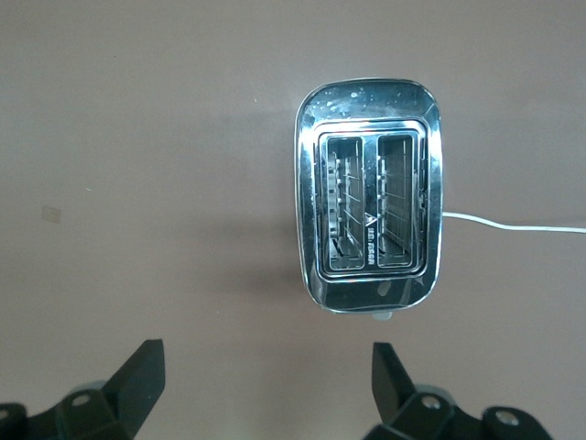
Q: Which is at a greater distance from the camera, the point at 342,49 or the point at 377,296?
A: the point at 342,49
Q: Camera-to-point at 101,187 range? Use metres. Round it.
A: 0.55 m
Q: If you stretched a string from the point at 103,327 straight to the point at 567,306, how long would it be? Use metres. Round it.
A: 0.78 m
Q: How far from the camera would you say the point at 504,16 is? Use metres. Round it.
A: 0.52 m
